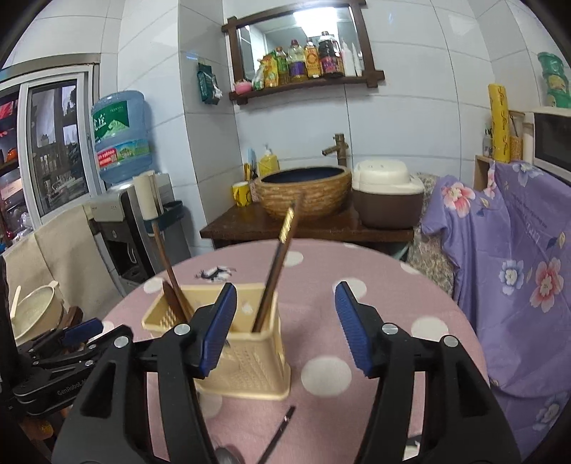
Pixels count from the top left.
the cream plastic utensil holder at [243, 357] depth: 18.1 centimeters
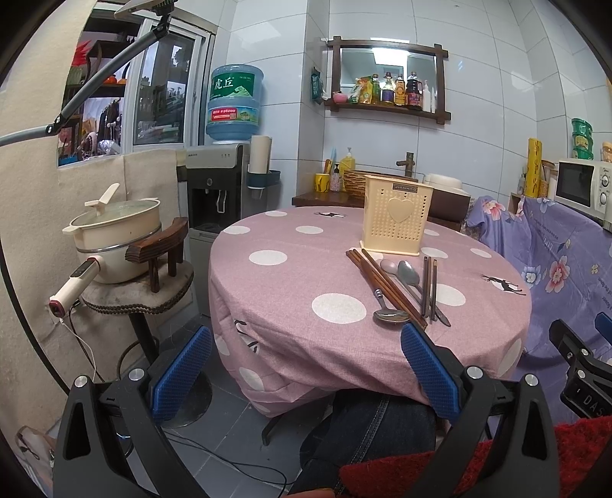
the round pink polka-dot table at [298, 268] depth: 39.6 centimeters
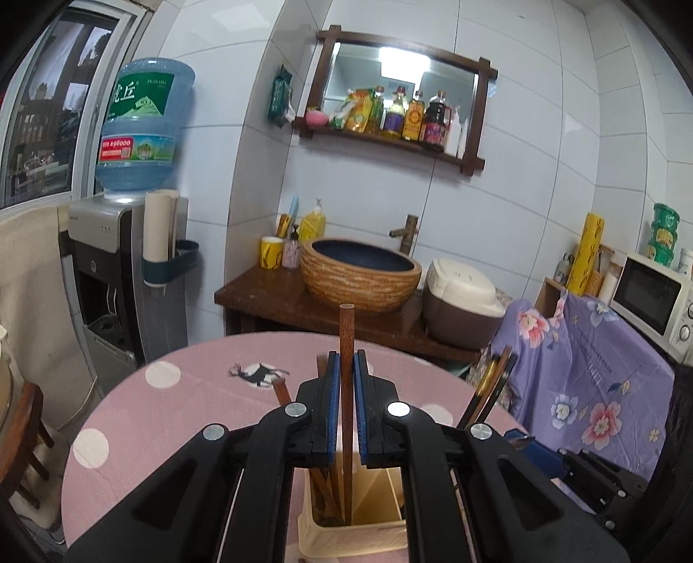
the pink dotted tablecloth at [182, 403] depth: 33.3 centimeters
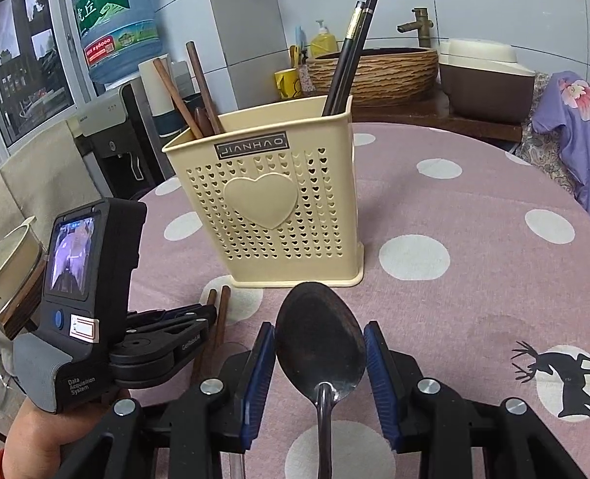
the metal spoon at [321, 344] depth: 11.8 centimeters
